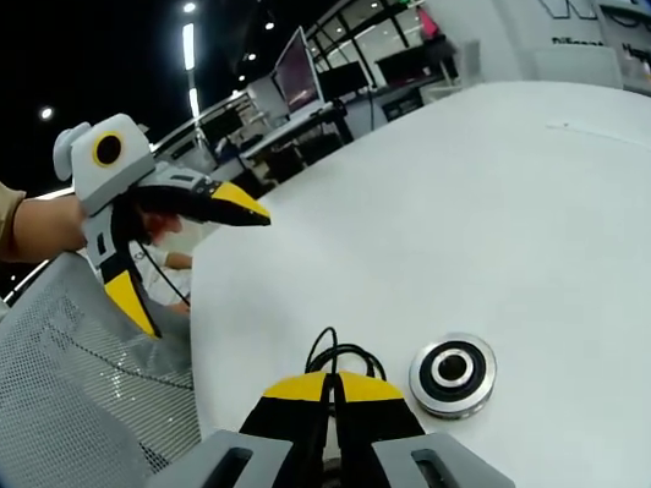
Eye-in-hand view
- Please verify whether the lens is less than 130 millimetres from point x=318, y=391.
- Yes
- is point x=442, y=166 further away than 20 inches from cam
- No
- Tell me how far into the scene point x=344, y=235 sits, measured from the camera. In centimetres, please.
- 27 centimetres.
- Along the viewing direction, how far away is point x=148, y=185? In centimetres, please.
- Estimated at 18 centimetres.
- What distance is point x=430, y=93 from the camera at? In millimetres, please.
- Roughly 1662 millimetres.
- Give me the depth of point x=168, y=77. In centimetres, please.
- It's about 258 centimetres away.
